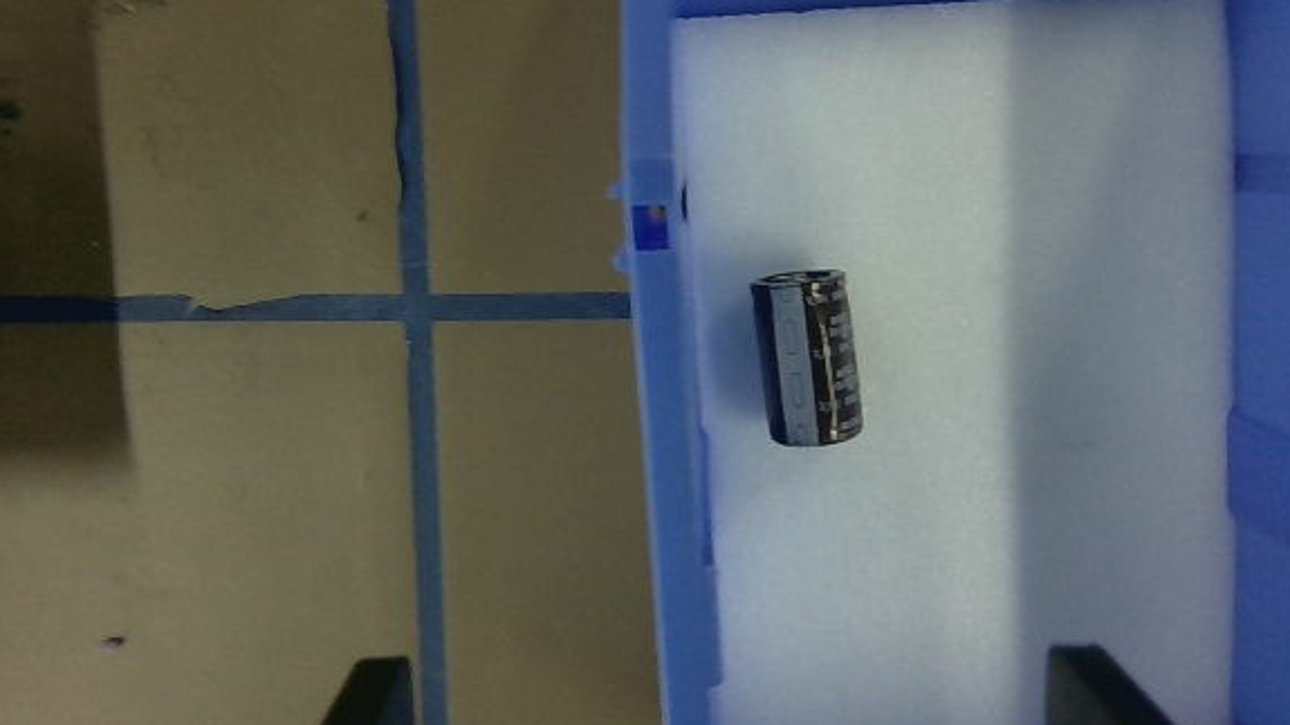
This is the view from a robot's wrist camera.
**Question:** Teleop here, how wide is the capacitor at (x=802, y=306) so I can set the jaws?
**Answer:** About 1.2in

